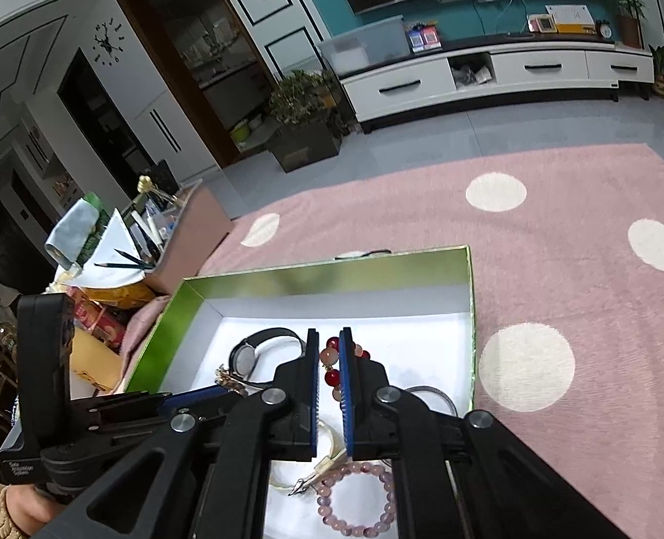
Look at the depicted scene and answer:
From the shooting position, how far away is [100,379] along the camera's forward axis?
323 mm

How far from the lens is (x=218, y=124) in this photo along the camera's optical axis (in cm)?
242.5

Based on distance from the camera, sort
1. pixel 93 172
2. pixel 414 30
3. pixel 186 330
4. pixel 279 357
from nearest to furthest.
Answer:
1. pixel 279 357
2. pixel 186 330
3. pixel 414 30
4. pixel 93 172

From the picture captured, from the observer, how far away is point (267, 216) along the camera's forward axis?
451 mm

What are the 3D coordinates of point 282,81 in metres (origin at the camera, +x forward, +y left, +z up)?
(1.594, 0.315, 1.180)

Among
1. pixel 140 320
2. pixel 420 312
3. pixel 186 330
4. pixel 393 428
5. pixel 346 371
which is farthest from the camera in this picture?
pixel 140 320

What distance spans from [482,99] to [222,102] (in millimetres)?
2467

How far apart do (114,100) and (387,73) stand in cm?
264.8

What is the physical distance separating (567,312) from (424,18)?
186.0 centimetres

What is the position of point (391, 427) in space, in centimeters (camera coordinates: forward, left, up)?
(7.1, -1.6, -4.3)

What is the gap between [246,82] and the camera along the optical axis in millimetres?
2923

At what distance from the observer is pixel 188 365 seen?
28.1 centimetres

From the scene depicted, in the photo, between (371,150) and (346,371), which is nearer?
(346,371)

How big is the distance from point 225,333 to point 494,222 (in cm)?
31.0

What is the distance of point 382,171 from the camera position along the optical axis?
1.313 m

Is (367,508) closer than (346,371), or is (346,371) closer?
(346,371)

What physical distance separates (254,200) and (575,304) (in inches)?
67.26

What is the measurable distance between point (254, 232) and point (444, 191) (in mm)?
276

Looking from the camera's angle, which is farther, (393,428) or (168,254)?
(168,254)

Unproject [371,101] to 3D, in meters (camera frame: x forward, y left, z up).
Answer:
(1.468, -0.223, 0.934)

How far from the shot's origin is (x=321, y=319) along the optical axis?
10.74 inches

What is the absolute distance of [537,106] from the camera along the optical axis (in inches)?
45.75

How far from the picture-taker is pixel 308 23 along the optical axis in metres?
1.386
